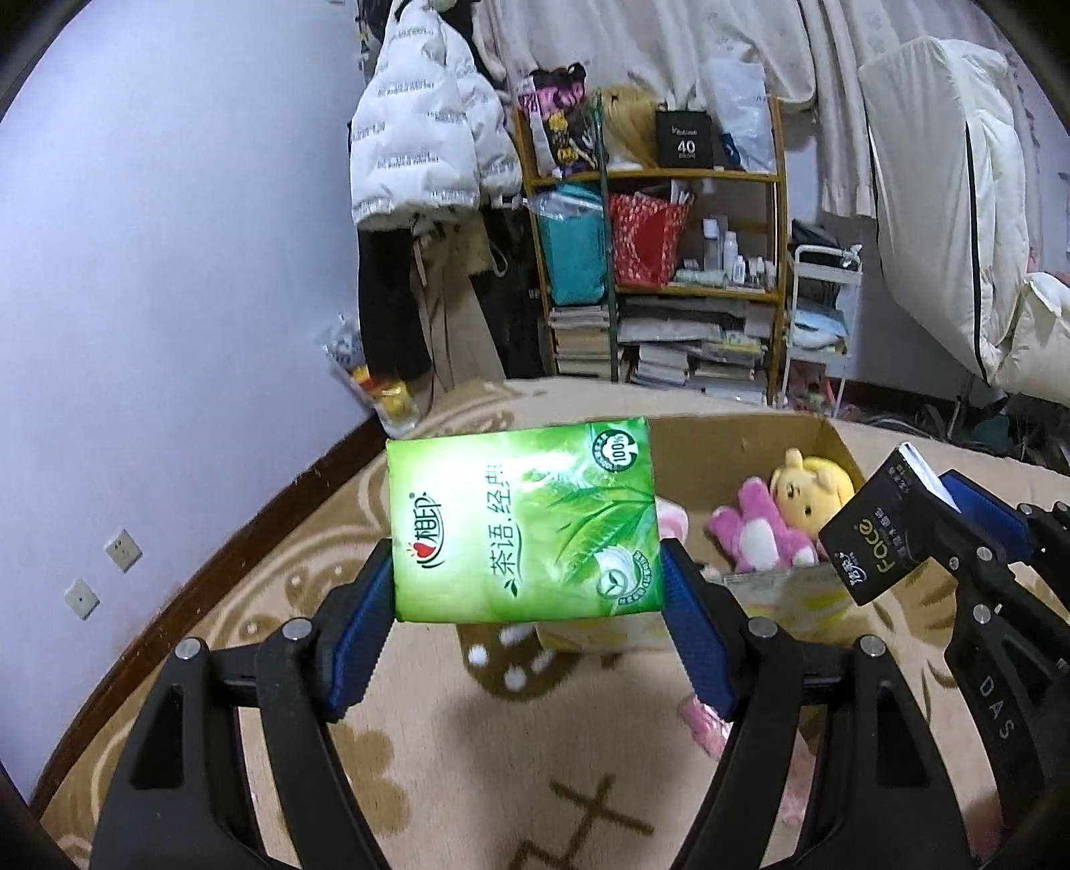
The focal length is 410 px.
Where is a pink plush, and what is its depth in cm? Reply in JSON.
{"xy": [753, 536], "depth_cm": 28.1}
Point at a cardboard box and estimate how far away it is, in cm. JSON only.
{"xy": [736, 442], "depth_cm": 31.1}
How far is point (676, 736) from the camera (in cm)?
21.1
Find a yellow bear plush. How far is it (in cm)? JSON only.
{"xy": [813, 489], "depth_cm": 24.9}
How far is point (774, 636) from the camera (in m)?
0.067
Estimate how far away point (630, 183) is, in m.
0.914
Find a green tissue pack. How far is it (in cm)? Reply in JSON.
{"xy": [525, 526], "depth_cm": 10.0}
